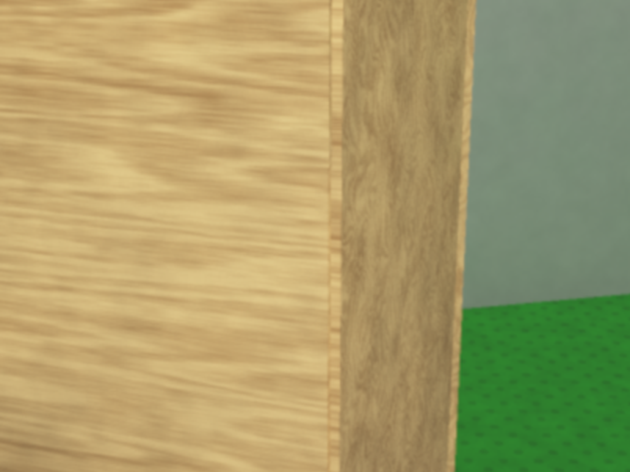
Q1. I'd like the distance from the camera to the surface at x=428, y=243. [m] No need to be exact. Just the number.
A1. 0.72

Q2. The surface at x=370, y=171 is how far from the camera (m)? No need to be exact. Just the number.
A2. 0.57

Q3. Estimate depth: the surface at x=74, y=229. [m] No need to be exact. Just the number.
A3. 0.57

